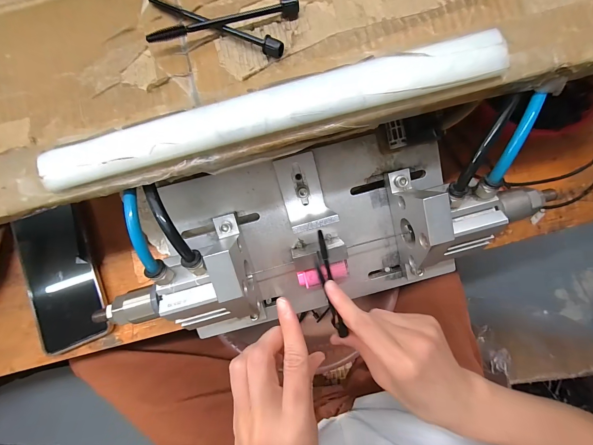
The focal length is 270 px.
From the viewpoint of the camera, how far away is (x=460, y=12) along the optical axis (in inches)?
6.74

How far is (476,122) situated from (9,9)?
41.5cm

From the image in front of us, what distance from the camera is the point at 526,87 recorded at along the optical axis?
0.574 feet

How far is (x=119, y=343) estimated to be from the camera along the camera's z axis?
0.30m

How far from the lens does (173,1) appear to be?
0.613 ft

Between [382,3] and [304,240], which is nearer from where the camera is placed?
[382,3]

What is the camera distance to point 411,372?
0.608 feet

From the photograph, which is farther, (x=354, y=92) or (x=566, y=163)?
(x=566, y=163)

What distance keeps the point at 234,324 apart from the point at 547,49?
32.7 centimetres

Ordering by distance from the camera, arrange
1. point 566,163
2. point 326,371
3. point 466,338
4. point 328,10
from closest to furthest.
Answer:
point 328,10, point 566,163, point 466,338, point 326,371

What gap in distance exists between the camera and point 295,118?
16.1 cm

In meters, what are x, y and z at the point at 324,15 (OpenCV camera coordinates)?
(0.019, -0.138, 0.178)

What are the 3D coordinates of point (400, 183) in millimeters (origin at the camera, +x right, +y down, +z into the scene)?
(96, -36, 244)

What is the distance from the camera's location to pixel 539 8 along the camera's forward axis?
6.64 inches

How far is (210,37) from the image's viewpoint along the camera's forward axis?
0.18 m

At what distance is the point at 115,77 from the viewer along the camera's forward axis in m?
0.18

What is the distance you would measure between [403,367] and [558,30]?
24.0cm

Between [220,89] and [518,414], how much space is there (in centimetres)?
34.4

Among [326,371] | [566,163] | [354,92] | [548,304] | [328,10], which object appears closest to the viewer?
[354,92]

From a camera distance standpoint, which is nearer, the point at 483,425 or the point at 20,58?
the point at 20,58

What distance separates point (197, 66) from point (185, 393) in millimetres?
403

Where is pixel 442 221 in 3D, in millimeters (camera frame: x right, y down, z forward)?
(110, -1, 200)

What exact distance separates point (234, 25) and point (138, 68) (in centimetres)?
7.2
